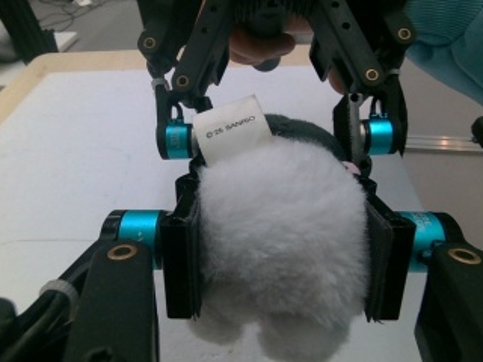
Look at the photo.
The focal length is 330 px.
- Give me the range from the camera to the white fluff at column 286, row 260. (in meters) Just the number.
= 0.076
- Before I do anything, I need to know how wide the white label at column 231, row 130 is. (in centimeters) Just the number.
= 2.1
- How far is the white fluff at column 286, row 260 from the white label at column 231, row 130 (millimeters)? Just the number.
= 43
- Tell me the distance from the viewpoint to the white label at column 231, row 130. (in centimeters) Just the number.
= 9.9
